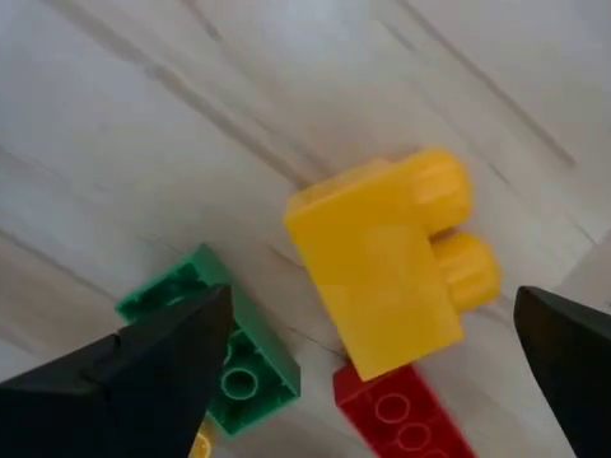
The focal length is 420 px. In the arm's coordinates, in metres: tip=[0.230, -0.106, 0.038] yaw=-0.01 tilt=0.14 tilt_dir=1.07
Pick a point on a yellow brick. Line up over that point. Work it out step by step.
Yellow brick: at (388, 261)
Spot straight below the gripper: (367, 274)
Gap right in the image ~ 0.007 m
Gap up in the image ~ 0.004 m
Image right, in the arm's axes = (cos(yaw), sin(yaw)) = (cos(-0.01), sin(-0.01)) = (1.000, -0.010)
Image up, in the arm's axes = (-sin(yaw), cos(yaw)) = (0.010, 1.000)
Move = gap right * image right + gap up * image up = 0.007 * (1.000, -0.010) + 0.004 * (0.010, 1.000) = (0.007, 0.004) m
Target = tip + move = (0.230, -0.106) + (0.007, 0.004) = (0.237, -0.102) m
Distance to move = sqrt(0.007**2 + 0.004**2) = 0.008 m
Lined up to begin with (within 0.02 m)? 0.008 < 0.02, so yes
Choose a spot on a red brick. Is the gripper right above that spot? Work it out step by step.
Red brick: at (404, 410)
Spot straight below the gripper: (367, 274)
Gap right in the image ~ 0.017 m
Gap up in the image ~ -0.059 m
Image right, in the arm's axes = (cos(yaw), sin(yaw)) = (cos(-0.01), sin(-0.01)) = (1.000, -0.010)
Image up, in the arm's axes = (-sin(yaw), cos(yaw)) = (0.010, 1.000)
Move = gap right * image right + gap up * image up = 0.017 * (1.000, -0.010) + (-0.059) * (0.010, 1.000) = (0.016, -0.059) m
Target = tip + move = (0.230, -0.106) + (0.016, -0.059) = (0.246, -0.165) m
Distance to move = sqrt(0.016**2 + (-0.059)**2) = 0.061 m
Lined up (within 0.02 m)? 0.061 >= 0.02, so no
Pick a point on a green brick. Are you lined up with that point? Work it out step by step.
Green brick: at (262, 359)
Spot straight below the gripper: (367, 274)
Gap right in the image ~ -0.036 m
Gap up in the image ~ -0.038 m
Image right, in the arm's axes = (cos(yaw), sin(yaw)) = (cos(-0.01), sin(-0.01)) = (1.000, -0.010)
Image up, in the arm's axes = (-sin(yaw), cos(yaw)) = (0.010, 1.000)
Move = gap right * image right + gap up * image up = -0.036 * (1.000, -0.010) + (-0.038) * (0.010, 1.000) = (-0.036, -0.038) m
Target = tip + move = (0.230, -0.106) + (-0.036, -0.038) = (0.194, -0.144) m
Distance to move = sqrt((-0.036)**2 + (-0.038)**2) = 0.052 m
Lined up (within 0.02 m)? 0.052 >= 0.02, so no
